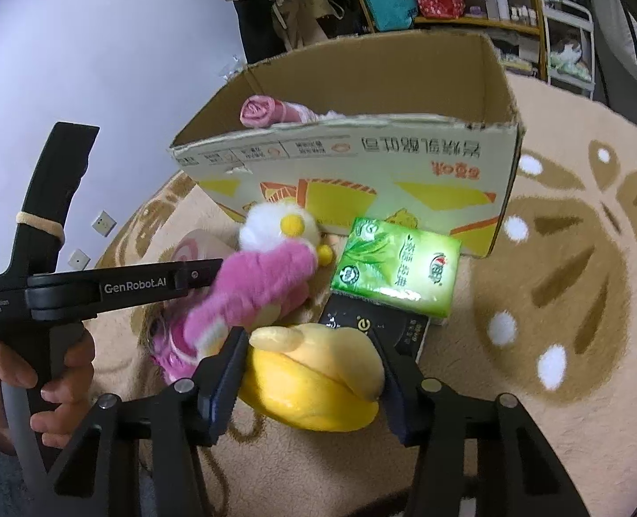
sensor-to-spot at pixel [224, 215] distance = 29 cm
sensor-to-spot at pixel [315, 184] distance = 17 cm
sensor-to-spot at pixel [350, 419] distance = 8 cm
sensor-to-spot at pixel [243, 444] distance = 15 cm
sensor-to-spot at pixel [247, 124] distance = 14 cm
sensor-to-spot at pixel [251, 130] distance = 14 cm
the spot at pixel [438, 70] distance to camera = 18 cm
